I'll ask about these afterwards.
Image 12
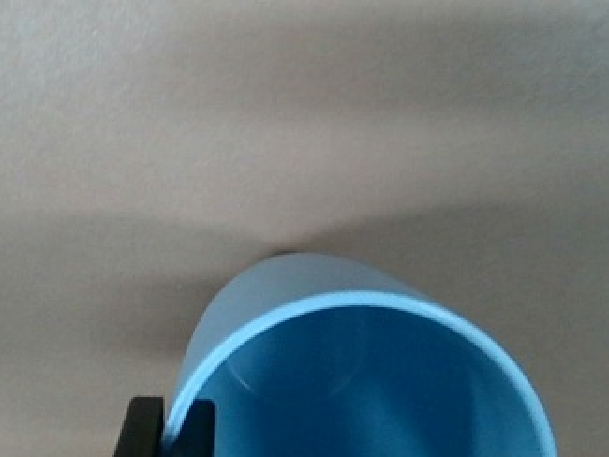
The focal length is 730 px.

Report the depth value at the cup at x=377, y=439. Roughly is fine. It's roughly 0.22 metres from the lens.
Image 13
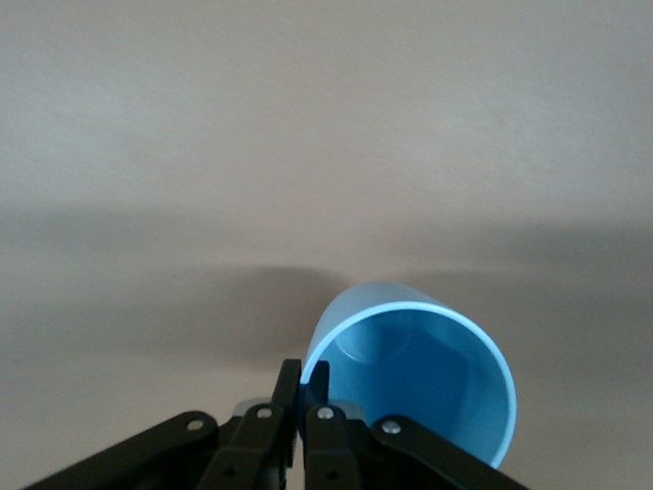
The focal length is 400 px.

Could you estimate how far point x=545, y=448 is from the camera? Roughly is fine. 0.32 metres from the camera.
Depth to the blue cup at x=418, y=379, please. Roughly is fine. 0.21 metres from the camera.
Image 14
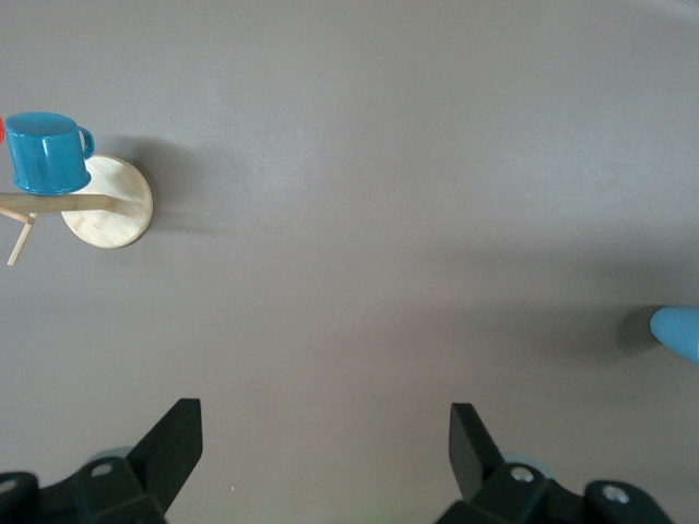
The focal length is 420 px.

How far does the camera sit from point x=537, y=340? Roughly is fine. It's about 0.63 metres away.
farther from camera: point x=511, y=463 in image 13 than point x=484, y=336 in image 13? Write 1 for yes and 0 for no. 1
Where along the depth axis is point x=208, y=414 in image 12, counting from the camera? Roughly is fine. Somewhere near 0.15 metres.
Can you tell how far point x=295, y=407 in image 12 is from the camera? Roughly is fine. It's 0.25 metres away.
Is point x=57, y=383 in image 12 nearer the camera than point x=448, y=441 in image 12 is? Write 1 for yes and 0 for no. 0
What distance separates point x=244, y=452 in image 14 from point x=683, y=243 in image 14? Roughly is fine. Straight line: 0.73 metres.
